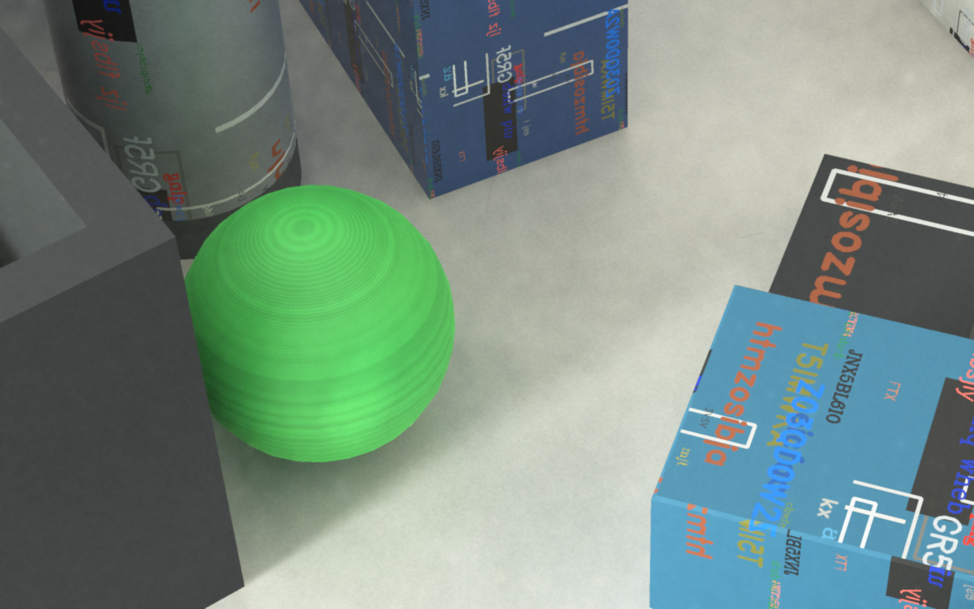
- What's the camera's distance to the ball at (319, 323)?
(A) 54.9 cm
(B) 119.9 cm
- (A) 54.9 cm
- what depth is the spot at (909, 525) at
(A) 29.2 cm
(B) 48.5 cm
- (B) 48.5 cm
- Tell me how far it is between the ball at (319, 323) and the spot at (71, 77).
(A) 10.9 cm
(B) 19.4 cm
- (A) 10.9 cm
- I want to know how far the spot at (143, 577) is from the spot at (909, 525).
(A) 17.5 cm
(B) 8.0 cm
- (A) 17.5 cm
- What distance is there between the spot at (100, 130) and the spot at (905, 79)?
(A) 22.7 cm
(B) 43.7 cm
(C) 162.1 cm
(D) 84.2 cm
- (A) 22.7 cm
